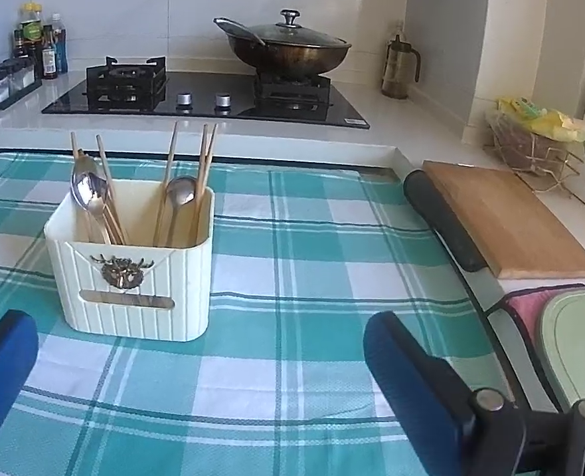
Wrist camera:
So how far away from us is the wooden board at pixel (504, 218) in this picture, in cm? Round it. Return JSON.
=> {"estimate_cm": 57}
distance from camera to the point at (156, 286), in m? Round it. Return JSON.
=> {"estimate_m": 0.37}
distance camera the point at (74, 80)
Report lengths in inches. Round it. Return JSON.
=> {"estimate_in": 40}
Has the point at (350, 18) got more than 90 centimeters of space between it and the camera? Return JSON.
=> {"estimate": true}
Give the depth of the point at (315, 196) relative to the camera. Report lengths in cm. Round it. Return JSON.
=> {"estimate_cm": 72}
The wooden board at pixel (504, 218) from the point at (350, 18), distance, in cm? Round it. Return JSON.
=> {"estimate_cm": 92}
